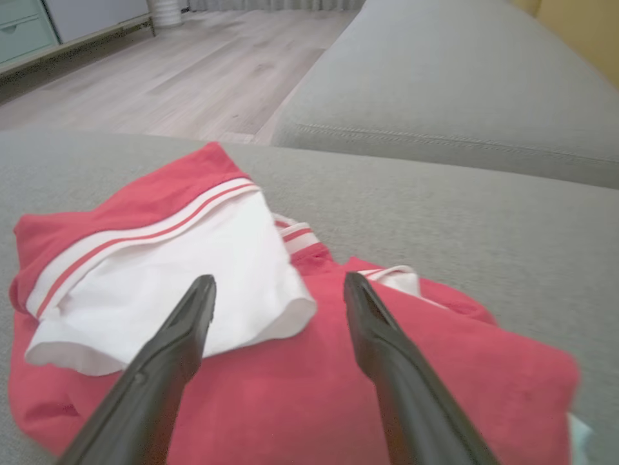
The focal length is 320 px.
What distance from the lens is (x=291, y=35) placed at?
2412 mm

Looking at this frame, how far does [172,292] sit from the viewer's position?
13.3 cm

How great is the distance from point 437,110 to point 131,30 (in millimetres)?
3203

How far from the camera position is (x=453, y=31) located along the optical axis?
0.745 meters

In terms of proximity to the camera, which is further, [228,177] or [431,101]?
[431,101]

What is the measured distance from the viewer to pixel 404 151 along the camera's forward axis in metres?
0.461

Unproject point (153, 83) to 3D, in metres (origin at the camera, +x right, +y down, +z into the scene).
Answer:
(-0.851, -0.813, 1.700)

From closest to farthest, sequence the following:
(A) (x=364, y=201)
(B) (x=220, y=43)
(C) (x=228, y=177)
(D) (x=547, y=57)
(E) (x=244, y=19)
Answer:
(C) (x=228, y=177) → (A) (x=364, y=201) → (D) (x=547, y=57) → (B) (x=220, y=43) → (E) (x=244, y=19)

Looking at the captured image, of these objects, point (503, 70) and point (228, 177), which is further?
point (503, 70)

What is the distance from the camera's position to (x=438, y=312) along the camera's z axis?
12.3 cm

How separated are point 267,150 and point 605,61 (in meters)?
0.772

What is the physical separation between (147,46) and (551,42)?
2.519 m

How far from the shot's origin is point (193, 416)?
9.8cm

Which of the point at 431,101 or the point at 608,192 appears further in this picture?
the point at 431,101

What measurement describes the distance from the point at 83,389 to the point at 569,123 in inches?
22.71

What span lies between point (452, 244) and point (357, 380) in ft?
0.480

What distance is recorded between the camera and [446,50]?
0.631 metres

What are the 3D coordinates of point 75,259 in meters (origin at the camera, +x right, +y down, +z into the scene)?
(-0.111, 0.013, 0.138)

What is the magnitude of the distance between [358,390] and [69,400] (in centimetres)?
11.3

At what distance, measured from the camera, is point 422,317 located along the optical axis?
4.73 inches

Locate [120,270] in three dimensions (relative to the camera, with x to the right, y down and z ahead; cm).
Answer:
(-9.0, 1.8, 14.2)

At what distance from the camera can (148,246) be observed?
160 millimetres

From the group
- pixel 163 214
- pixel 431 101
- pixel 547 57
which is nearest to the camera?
pixel 163 214
